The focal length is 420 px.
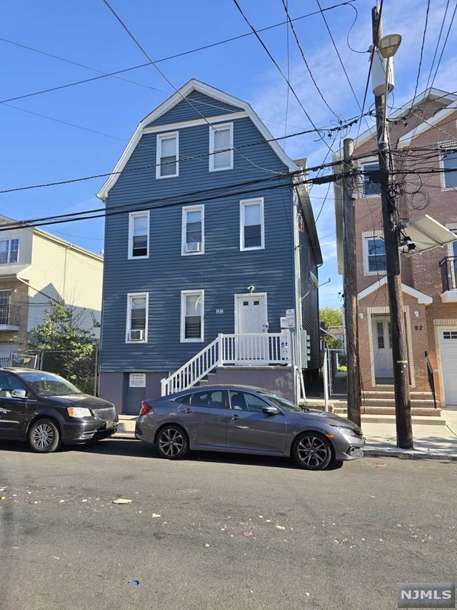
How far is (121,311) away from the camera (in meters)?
16.1

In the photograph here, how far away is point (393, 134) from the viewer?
1569cm

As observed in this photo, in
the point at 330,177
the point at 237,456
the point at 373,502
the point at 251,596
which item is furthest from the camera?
the point at 330,177

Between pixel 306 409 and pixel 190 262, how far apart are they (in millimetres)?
8679

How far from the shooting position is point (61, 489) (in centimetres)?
581

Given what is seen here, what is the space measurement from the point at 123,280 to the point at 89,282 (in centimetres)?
1159

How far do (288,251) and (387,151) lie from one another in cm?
558

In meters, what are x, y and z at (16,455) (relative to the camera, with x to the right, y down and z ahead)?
(-4.15, 2.93, 8.21)

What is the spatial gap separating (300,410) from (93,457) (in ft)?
13.3

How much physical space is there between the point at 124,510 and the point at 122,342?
11.2 m

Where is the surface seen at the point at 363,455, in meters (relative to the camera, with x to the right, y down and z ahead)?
(2.74, 3.05, 8.50)

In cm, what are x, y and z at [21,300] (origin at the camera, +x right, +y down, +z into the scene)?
(-1094, -23, 2216)

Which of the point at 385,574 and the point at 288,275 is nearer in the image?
the point at 385,574

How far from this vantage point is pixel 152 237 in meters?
16.2

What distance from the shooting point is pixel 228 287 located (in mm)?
14938

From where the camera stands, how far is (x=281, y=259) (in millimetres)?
14508

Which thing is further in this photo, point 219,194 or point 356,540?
point 219,194

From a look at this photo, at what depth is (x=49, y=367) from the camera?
1686cm

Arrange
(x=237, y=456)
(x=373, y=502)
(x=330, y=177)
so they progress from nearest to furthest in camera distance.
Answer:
(x=373, y=502) < (x=237, y=456) < (x=330, y=177)

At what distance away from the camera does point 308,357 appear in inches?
617

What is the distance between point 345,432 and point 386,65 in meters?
7.63

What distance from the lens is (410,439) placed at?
885 centimetres

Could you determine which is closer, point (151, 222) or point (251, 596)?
point (251, 596)
